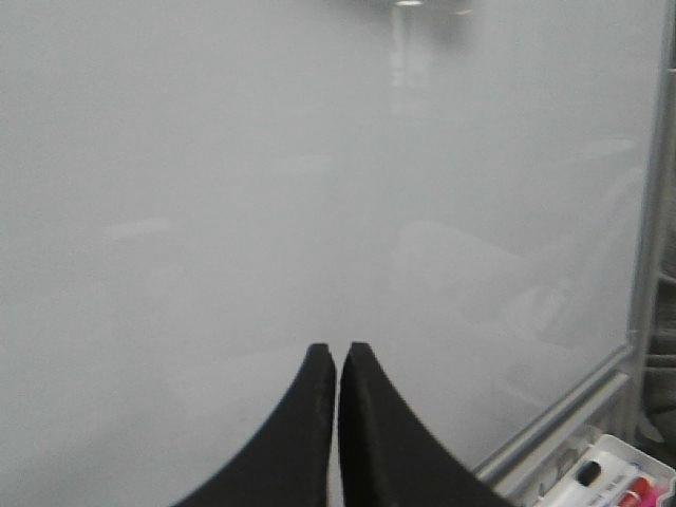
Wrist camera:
Q1. How far does the point at (493, 155) lie from the point of view of this shot, in m? Use a full sentence.
A1. By my estimate, the point at (493, 155) is 0.347 m from the camera.

Q2. Estimate the camera's range to the point at (254, 465). I need it in m. Use a full sentence.
A2. From where the picture was taken, the point at (254, 465) is about 0.069 m away.

Q3. Depth to the point at (488, 169), please. I need it in m. Use a full sentence.
A3. Seen from the camera, the point at (488, 169) lies at a depth of 0.346 m.

Q4. camera to the point at (651, 119) distance pls
I need it in m. Use a full sentence.
A4. Looking through the camera, the point at (651, 119) is about 0.534 m away.

Q5. Please tell me the depth of the point at (286, 44) as seen from the camera. I need it in m. Use a full sentence.
A5. Along the camera's viewing axis, the point at (286, 44) is 0.222 m out.

Q6. farther from camera: the point at (52, 106) or the point at (503, 76)? Use a full sentence.
A6. Of the point at (52, 106) and the point at (503, 76), the more distant from the viewpoint is the point at (503, 76).

